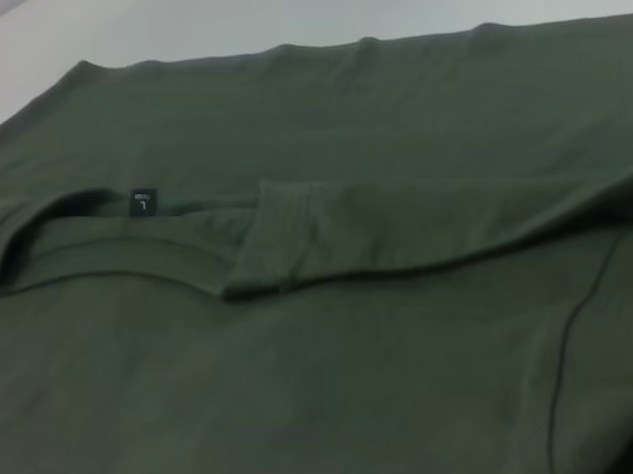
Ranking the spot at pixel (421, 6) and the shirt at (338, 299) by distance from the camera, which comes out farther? The spot at pixel (421, 6).
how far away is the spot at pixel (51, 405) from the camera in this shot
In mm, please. Around 336 millimeters.
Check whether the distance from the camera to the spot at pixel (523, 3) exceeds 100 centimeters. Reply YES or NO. NO.
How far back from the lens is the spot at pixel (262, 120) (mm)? Around 518 millimeters.
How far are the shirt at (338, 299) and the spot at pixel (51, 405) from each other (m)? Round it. Around 0.12 meters.
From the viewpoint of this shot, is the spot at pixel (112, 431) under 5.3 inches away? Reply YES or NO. NO.
